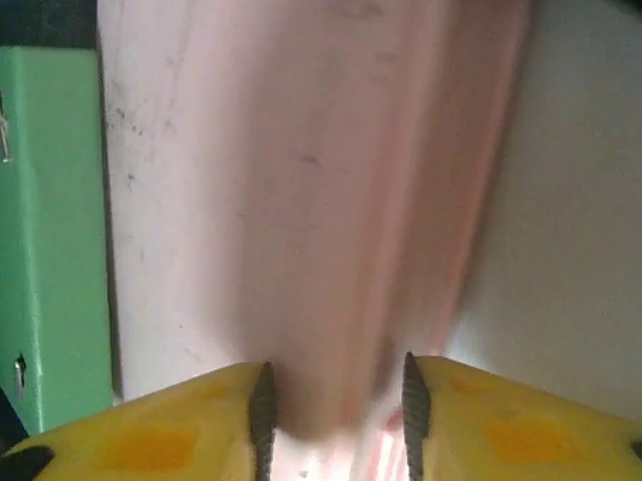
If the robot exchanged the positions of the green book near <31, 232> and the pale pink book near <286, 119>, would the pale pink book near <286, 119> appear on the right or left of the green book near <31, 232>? Left
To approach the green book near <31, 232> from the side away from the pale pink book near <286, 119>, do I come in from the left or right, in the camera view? Left
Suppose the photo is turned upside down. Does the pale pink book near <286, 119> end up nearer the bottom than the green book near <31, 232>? Yes
